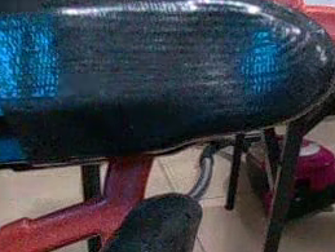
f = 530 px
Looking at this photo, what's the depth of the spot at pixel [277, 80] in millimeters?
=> 100 mm
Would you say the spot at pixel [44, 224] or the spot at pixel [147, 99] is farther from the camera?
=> the spot at pixel [44, 224]
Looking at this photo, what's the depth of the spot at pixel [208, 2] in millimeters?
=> 101 mm
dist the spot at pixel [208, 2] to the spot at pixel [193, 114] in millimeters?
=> 21 mm
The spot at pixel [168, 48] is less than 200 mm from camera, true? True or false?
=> true
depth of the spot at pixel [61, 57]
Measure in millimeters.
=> 98 mm
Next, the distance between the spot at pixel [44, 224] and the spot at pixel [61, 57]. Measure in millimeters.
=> 48 mm
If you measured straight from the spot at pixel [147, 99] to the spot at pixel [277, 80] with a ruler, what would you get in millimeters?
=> 25 mm
